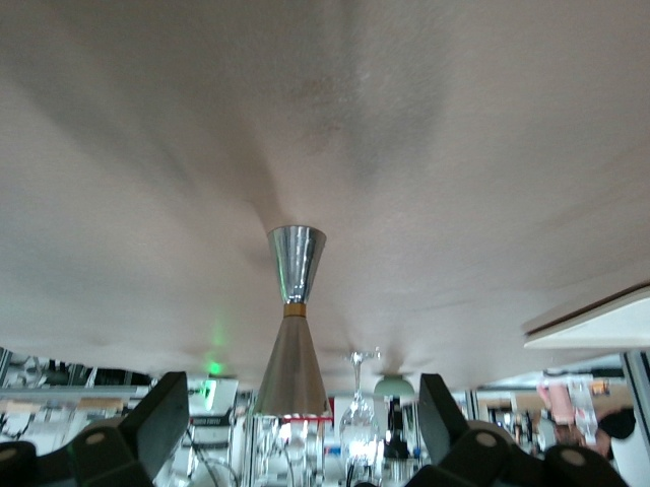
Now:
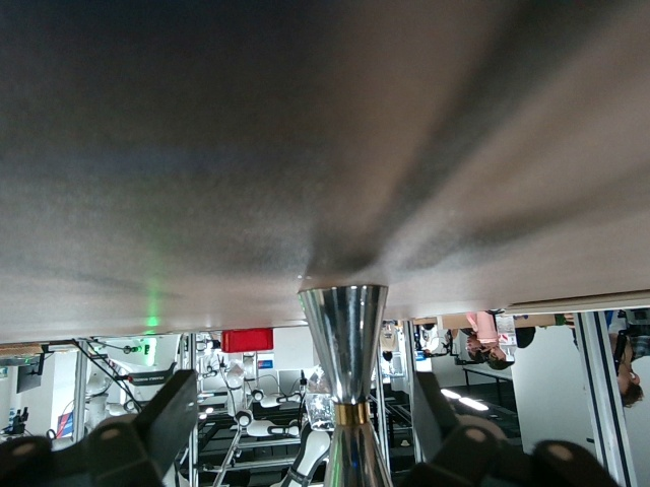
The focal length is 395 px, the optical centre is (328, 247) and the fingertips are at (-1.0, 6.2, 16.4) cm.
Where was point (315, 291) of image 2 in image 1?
[276, 230]
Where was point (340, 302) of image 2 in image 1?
[285, 232]
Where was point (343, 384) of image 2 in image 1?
[287, 290]
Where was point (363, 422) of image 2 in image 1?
[299, 315]
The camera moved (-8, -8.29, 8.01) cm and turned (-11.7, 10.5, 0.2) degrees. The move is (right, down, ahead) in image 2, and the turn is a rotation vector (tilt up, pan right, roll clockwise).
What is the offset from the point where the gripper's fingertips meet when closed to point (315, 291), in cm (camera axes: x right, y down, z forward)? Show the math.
In image 1: (276, 230)
Lens distortion: small
Without the rotation = (276, 230) rotated by (11.7, -10.5, -0.2) degrees = (196, 145)
Shift in y = 145 - 291 = -146 px
Pixels from centre = 145 - 247 = -102 px
Depth = (focal length * move down - pixels from centre * move ahead) / shift = (395 * (-8.29) - (-102) * 8.01) / (-146) = (-3274.55 - (-817.02)) / (-146) = -2457.53 / (-146) = 16.8 cm
Right of the camera = (x - centre x) * depth / focal length = (315 - 328) * 16.8 / 395 = -0.6 cm
Down from the camera = (y - centre y) * depth / focal length = (291 - 247) * 16.8 / 395 = 1.9 cm
Offset = (right, down, depth) - fingertips = (-0.6, 1.9, 16.8) - (-1.0, 6.2, 16.4) = (0.4, -4.3, 0.4) cm
Would the fingertips close on that exact spot? no
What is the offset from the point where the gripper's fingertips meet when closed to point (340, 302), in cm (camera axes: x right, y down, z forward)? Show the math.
In image 1: (285, 232)
Lens distortion: small
Without the rotation = (285, 232) rotated by (11.7, -10.5, -0.2) degrees = (206, 147)
Shift in y = 147 - 302 = -155 px
Pixels from centre = 147 - 247 = -100 px
Depth = (focal length * move down - pixels from centre * move ahead) / shift = (395 * (-8.29) - (-100) * 8.01) / (-155) = (-3274.55 - (-801)) / (-155) = -2473.55 / (-155) = 16.0 cm
Right of the camera = (x - centre x) * depth / focal length = (340 - 328) * 16.0 / 395 = 0.5 cm
Down from the camera = (y - centre y) * depth / focal length = (302 - 247) * 16.0 / 395 = 2.2 cm
Offset = (right, down, depth) - fingertips = (0.5, 2.2, 16.0) - (-1.0, 6.2, 16.4) = (1.5, -4.0, -0.4) cm
Would the fingertips close on that exact spot? no
